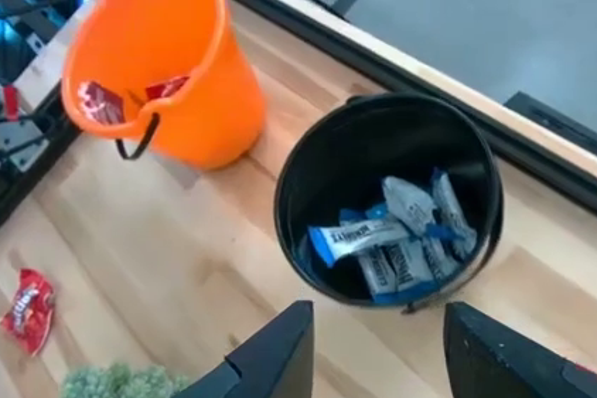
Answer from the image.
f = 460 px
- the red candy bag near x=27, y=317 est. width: 44 mm
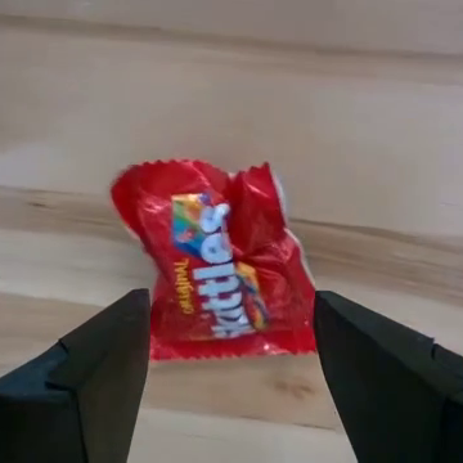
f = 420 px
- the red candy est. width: 46 mm
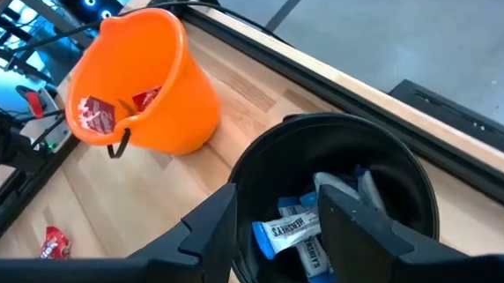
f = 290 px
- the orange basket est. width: 165 mm
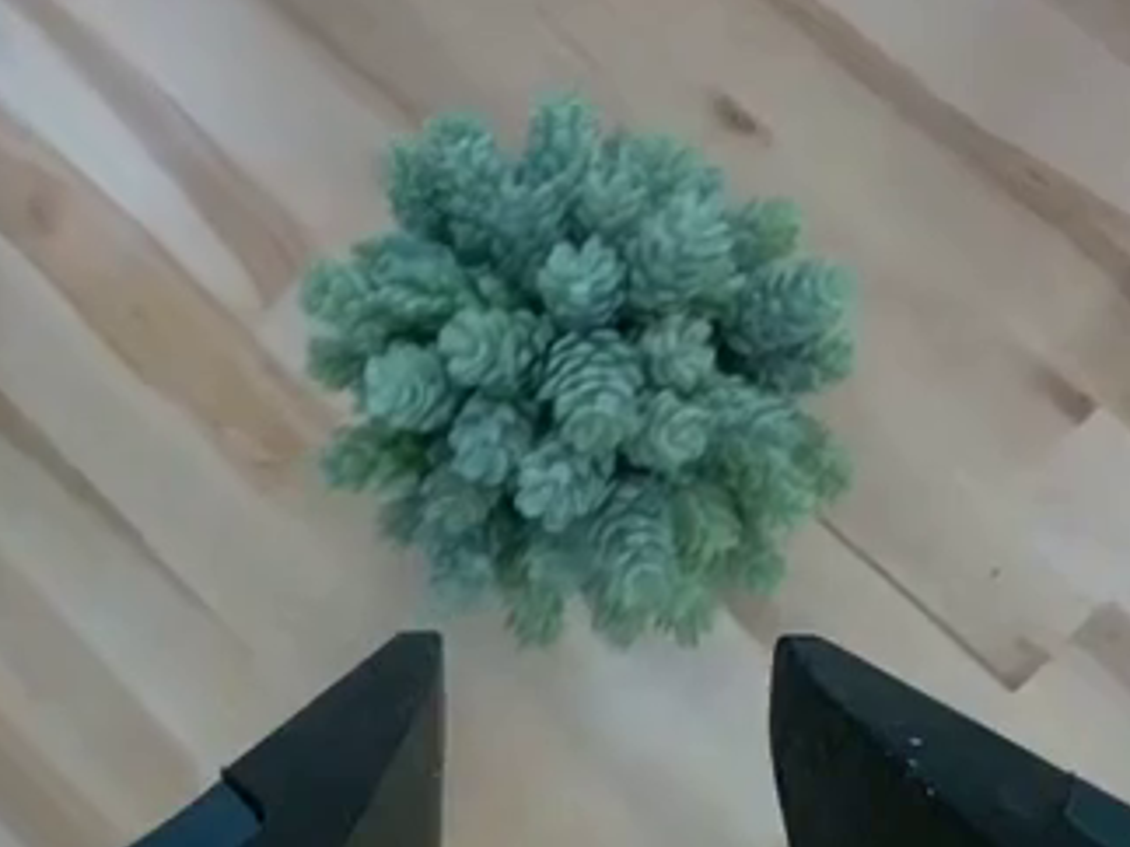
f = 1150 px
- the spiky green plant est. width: 132 mm
